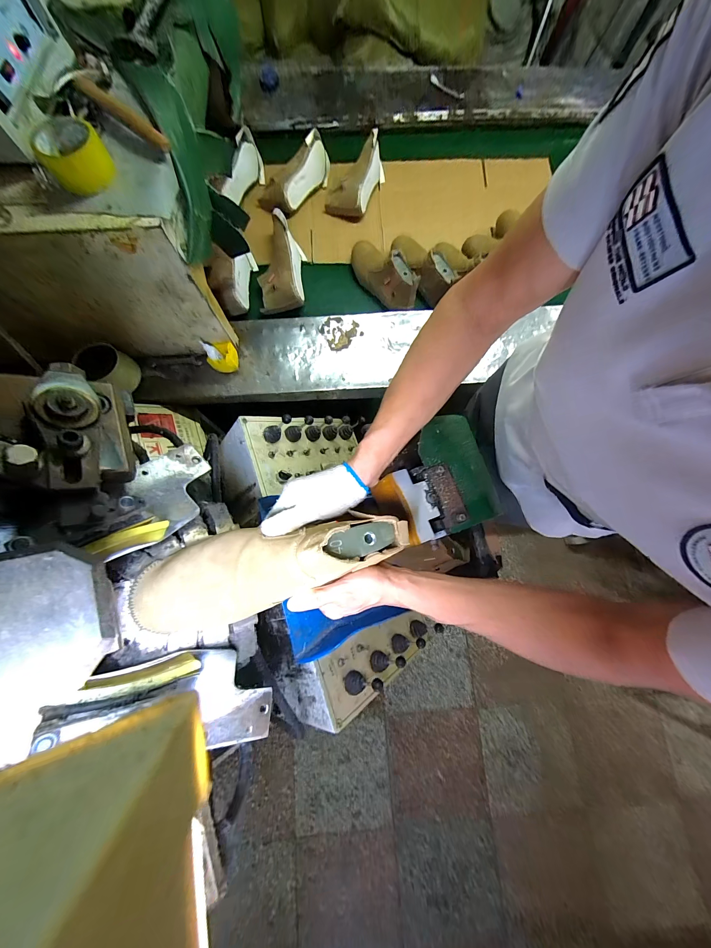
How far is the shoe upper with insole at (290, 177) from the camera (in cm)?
94.7
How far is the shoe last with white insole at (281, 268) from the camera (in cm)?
88.5
